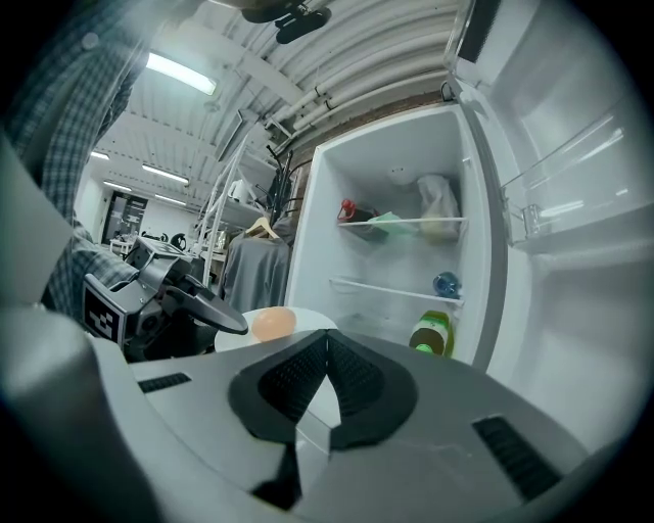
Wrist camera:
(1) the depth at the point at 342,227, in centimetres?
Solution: Approx. 56.4cm.
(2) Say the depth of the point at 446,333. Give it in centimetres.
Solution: Approx. 28.6cm.
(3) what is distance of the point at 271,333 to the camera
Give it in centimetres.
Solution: Approx. 16.6cm.
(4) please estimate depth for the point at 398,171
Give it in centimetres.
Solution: Approx. 46.4cm.
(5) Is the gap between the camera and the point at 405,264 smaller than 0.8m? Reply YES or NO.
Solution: YES.
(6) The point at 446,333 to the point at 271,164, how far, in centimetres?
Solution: Approx. 156.9cm.
